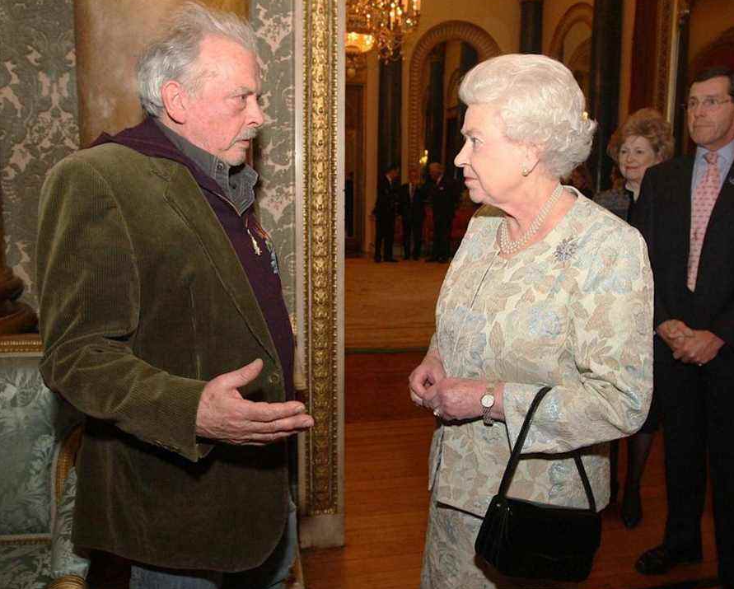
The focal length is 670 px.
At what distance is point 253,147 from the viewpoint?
253cm

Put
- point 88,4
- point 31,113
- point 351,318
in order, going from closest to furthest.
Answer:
point 88,4 < point 31,113 < point 351,318

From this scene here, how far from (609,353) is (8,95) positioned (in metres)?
2.32

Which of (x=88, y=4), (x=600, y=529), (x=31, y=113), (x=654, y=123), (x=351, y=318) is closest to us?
(x=600, y=529)

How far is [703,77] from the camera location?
254cm

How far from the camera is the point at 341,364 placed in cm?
286

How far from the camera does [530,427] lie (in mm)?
1353

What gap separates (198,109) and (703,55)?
7.53 m

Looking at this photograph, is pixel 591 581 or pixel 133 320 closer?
pixel 133 320

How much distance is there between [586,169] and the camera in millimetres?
8119

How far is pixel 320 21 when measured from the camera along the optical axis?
2.51 metres

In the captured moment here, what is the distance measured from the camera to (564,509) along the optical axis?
4.37 ft

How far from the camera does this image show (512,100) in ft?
4.53

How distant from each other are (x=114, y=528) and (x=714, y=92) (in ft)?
8.09

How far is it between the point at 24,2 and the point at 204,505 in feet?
6.77

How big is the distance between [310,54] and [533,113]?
54.6 inches

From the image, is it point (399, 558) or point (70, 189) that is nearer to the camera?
point (70, 189)

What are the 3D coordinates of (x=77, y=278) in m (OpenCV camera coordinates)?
(-0.50, -0.03, 1.15)

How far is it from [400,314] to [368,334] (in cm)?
108

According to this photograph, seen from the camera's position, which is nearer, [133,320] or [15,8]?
[133,320]

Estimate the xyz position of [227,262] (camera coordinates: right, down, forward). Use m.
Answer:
(-0.27, -0.06, 1.29)

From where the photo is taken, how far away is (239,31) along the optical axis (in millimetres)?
1442

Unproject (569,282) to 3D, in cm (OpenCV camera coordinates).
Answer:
(41, -2, 135)
